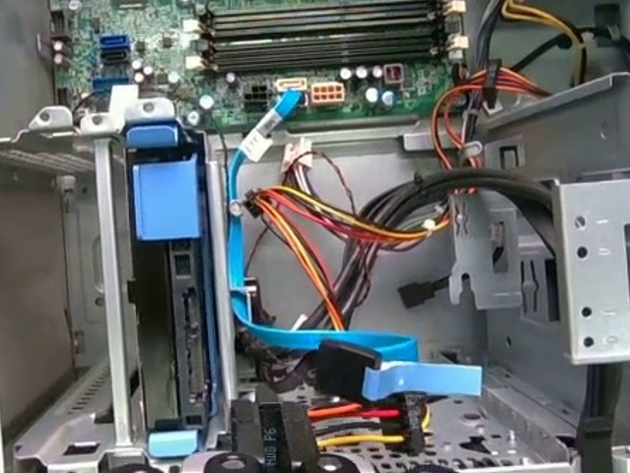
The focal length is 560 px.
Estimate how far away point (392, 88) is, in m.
0.334
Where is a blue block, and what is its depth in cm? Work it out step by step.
Location: (167, 189)
Endpoints: (164, 164), (169, 240)
Size in the image = sqrt((169 - 164)^2 + (240 - 164)^2) = 76 px
Physical size: about 2.6 cm
Depth = focal length * physical size / size in the image = 560 * 2.6 / 76 = 19.2 cm
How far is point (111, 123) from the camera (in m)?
0.193
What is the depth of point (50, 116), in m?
0.193
